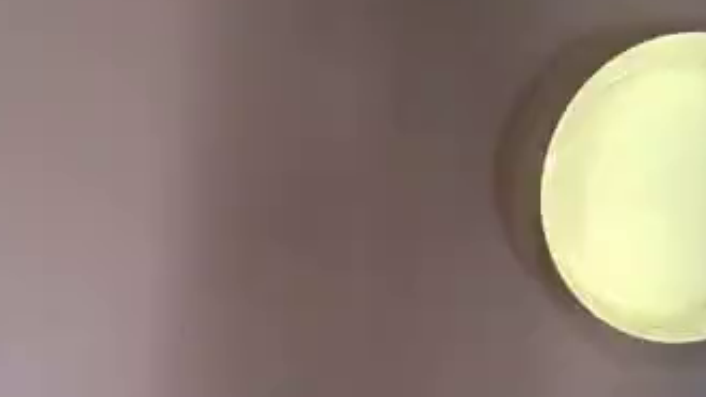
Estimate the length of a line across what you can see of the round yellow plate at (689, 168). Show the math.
Real span ≈ 18.5 cm
Opposite edges: (687, 33), (687, 340)
Apparent span = 340 − 33 = 307 px
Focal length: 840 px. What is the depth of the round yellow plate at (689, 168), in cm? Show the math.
Depth = focal length × real span ÷ apparent span = 840 × 18.5 ÷ 307 = 50.6 cm
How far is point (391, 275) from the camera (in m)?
0.513
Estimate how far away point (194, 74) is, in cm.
48.9
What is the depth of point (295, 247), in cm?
50.7
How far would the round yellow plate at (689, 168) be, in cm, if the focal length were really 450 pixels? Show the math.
Depth = focal length × real span ÷ apparent span = 450 × 18.5 ÷ 307 = 27.1 cm
